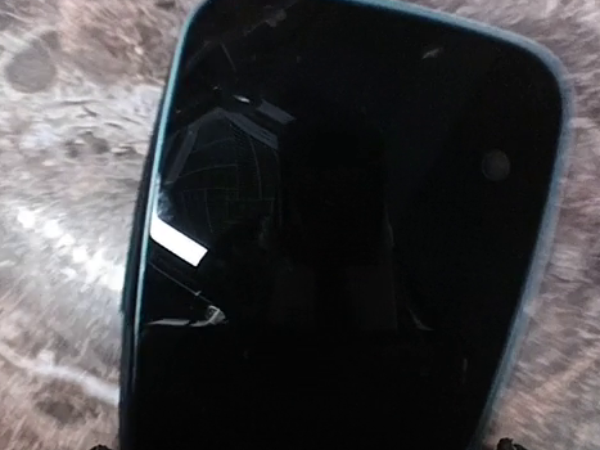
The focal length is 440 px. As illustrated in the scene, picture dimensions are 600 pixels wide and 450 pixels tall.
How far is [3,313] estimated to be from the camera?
9.2 cm

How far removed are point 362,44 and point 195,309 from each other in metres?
0.055

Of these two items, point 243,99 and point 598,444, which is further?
point 598,444

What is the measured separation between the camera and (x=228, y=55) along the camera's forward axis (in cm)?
7.1

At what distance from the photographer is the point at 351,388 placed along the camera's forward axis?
0.080m

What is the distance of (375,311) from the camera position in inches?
3.07

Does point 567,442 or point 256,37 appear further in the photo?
point 567,442

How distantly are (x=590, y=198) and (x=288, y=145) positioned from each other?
0.072 meters

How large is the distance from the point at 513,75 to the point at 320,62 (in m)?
0.035

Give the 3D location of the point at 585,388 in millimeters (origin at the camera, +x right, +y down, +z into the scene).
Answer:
(74, 41, 92)

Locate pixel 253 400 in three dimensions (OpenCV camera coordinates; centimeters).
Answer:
(-0.9, 3.4, 8.1)

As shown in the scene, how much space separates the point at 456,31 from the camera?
0.225 feet

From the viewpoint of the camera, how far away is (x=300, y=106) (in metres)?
0.072

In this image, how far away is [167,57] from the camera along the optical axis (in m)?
0.088

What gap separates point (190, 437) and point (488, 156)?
8.0 cm

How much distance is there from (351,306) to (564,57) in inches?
3.04

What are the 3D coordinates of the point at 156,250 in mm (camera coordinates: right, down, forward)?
(-26, 4, 77)

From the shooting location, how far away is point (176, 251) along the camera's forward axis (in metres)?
0.077

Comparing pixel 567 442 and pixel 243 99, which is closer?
pixel 243 99

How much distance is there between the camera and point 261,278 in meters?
0.077

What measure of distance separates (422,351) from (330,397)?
0.78 inches
